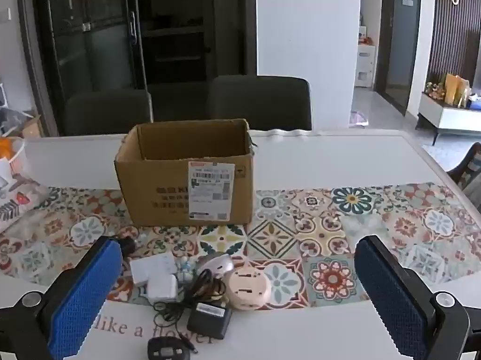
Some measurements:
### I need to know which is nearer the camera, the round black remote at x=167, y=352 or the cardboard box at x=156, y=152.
the round black remote

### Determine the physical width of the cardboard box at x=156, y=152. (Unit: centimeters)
approximately 23.5 cm

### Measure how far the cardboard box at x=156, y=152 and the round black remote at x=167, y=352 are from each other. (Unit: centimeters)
approximately 42.2 cm

